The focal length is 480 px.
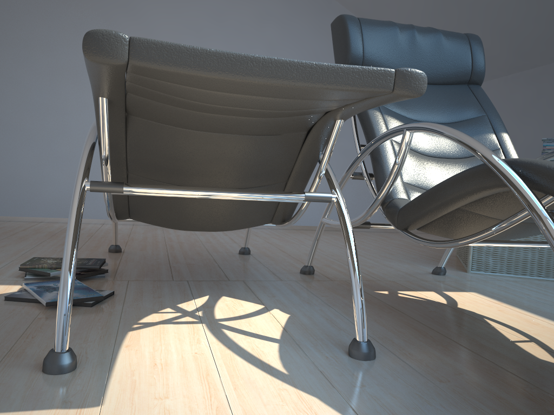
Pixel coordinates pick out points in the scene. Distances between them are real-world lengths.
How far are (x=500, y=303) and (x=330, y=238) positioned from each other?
211 cm

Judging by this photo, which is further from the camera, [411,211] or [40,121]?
[40,121]

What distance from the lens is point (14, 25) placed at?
393 centimetres

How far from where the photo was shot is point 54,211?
410 cm

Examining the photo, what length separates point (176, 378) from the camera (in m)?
1.10

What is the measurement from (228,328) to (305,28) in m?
3.72

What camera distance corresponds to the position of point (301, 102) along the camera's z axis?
1.02 meters

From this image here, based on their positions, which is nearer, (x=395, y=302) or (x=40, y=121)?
(x=395, y=302)

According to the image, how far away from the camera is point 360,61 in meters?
2.13

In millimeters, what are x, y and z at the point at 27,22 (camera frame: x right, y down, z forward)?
(-2057, -1527, 3953)

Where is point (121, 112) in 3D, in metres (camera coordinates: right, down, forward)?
(-0.43, -0.26, 1.31)

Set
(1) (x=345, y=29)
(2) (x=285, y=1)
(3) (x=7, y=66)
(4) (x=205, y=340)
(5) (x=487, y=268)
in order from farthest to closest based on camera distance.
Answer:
(2) (x=285, y=1), (3) (x=7, y=66), (5) (x=487, y=268), (1) (x=345, y=29), (4) (x=205, y=340)

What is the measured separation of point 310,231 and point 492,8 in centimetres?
238

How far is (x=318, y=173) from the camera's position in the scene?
1.50 m

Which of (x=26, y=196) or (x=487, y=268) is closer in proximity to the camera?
(x=487, y=268)

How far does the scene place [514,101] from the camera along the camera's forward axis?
13.6ft

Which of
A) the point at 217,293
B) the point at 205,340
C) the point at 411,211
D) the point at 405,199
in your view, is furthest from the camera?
the point at 217,293

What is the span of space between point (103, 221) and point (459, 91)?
3151 mm

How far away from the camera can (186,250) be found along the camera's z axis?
2.96 m

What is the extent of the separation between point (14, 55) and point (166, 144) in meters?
3.28

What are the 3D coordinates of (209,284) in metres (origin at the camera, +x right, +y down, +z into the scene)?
(-0.29, 0.33, 2.07)

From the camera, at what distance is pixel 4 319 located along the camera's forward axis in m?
1.45

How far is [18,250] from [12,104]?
6.14 feet
